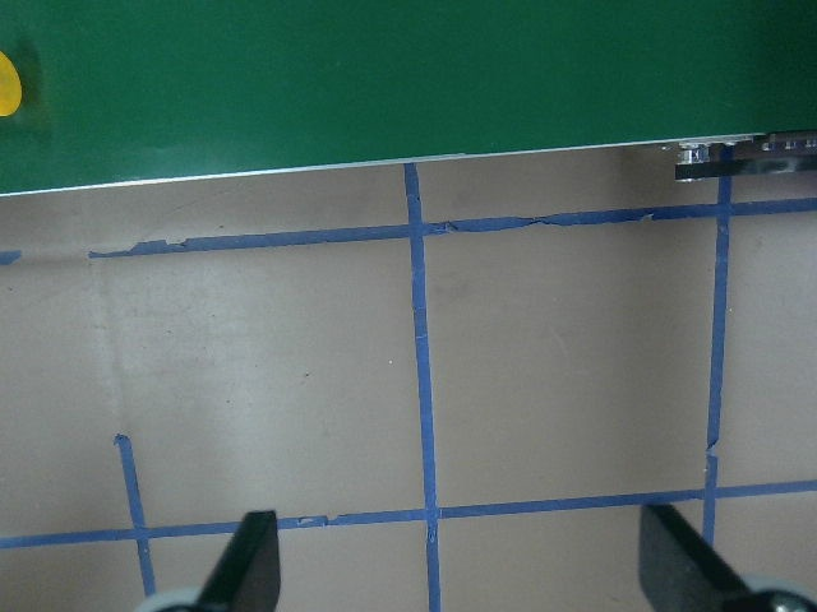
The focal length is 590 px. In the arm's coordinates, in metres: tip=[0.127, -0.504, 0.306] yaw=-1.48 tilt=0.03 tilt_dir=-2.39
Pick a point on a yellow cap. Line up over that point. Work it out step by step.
Yellow cap: pixel (9, 79)
Going straight down, the gripper lands at: (419, 326)
Error right in the image ≈ -0.245 m
Error up in the image ≈ 0.172 m
Image right, in the arm's axes = (cos(yaw), sin(yaw)) = (cos(-1.48), sin(-1.48)) = (0.091, -0.996)
Image up, in the arm's axes = (-sin(yaw), cos(yaw)) = (0.996, 0.091)
Move = error right × image right + error up × image up = -0.245 × (0.091, -0.996) + 0.172 × (0.996, 0.091) = (0.149, 0.260) m
Target = tip + move = (0.127, -0.504) + (0.149, 0.260) = (0.276, -0.244) m
Length of the move = √(0.149² + 0.260²) = 0.300 m
Lined up before the move (within 0.02 m)? 0.300 ≥ 0.02, so no
